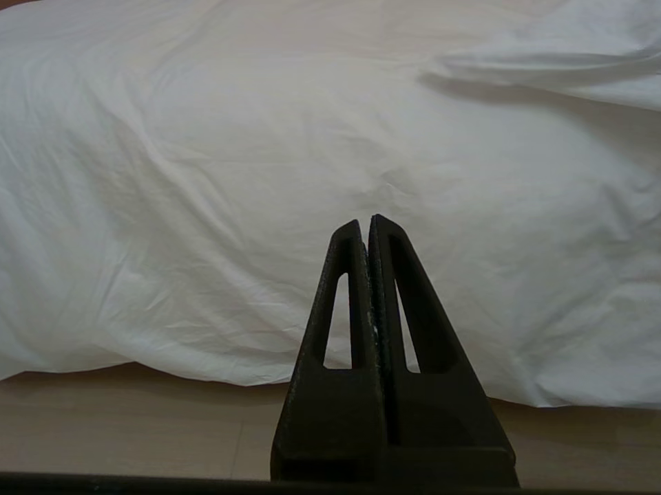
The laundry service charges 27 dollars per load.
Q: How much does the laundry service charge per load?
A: It charges 27 dollars per load.
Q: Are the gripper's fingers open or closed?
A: The gripper is closed, with its two fingers together.
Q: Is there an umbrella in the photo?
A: No, there is no umbrella in view.
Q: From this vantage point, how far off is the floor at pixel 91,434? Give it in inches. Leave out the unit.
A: 30.6
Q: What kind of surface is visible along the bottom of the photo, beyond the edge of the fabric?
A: It is a light brown, smooth floor that looks like wood.
